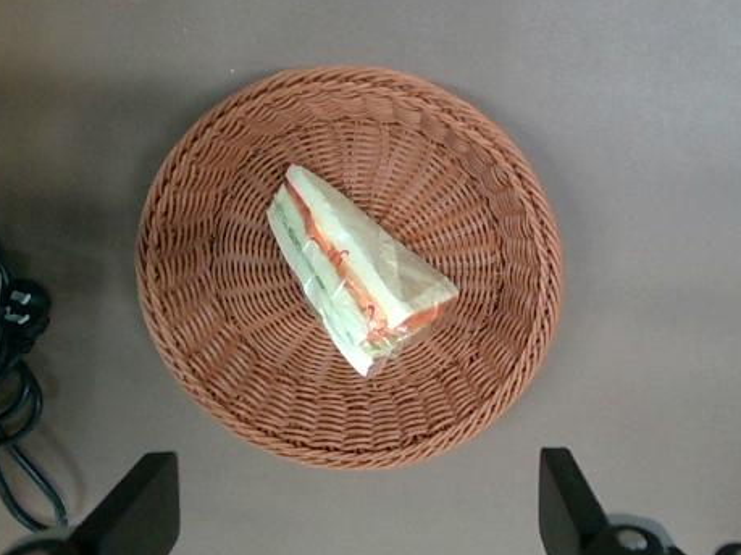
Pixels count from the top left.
<question>If the length of the sandwich near (351, 271) is found by multiplying the length of the basket near (204, 328) by some factor, would a factor bigger than 1 be wrong?
1) no
2) yes</question>
<answer>2)</answer>
<question>If a lid made to fit the sandwich near (351, 271) were put over the basket near (204, 328), would it be too small?
1) no
2) yes</question>
<answer>2)</answer>
